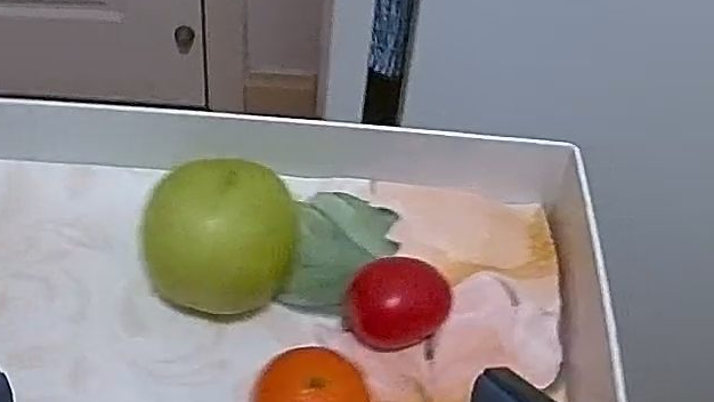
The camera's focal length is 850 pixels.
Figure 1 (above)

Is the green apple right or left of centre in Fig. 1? Left.
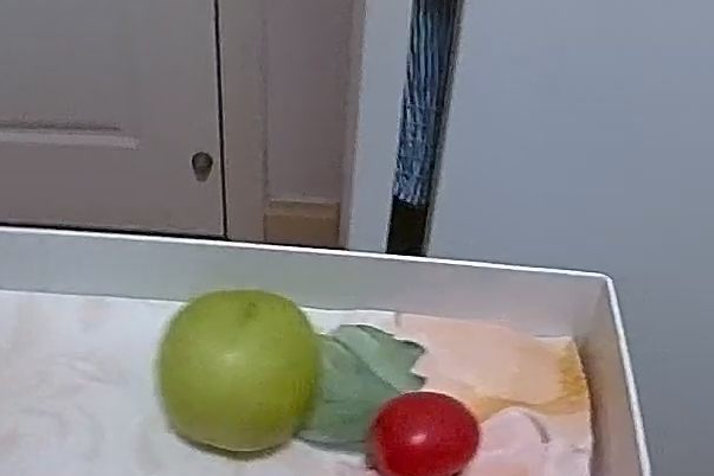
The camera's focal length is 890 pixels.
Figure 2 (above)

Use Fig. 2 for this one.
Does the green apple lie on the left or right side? Left.
